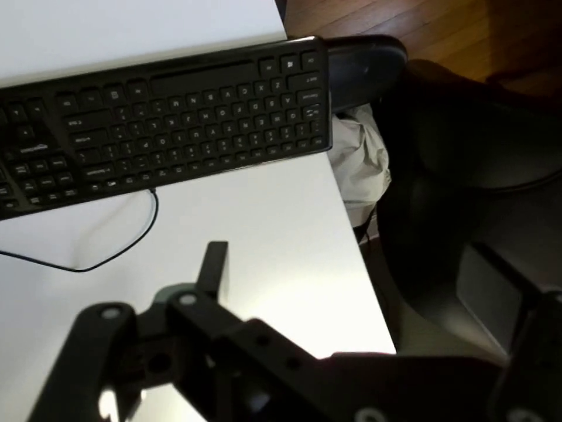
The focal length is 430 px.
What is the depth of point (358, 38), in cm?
55.8
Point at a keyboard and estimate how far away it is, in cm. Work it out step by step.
Position in the image: (30, 148)
Opposite edges: (101, 71), (122, 193)
Span in pixels = sqrt((122 - 101)**2 + (193 - 71)**2) = 124 px
Actual span ~ 13.5 cm
Depth = focal length * actual span / span in pixels = 430 * 13.5 / 124 = 46.8 cm
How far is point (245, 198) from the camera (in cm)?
56.7
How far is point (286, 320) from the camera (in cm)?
71.9
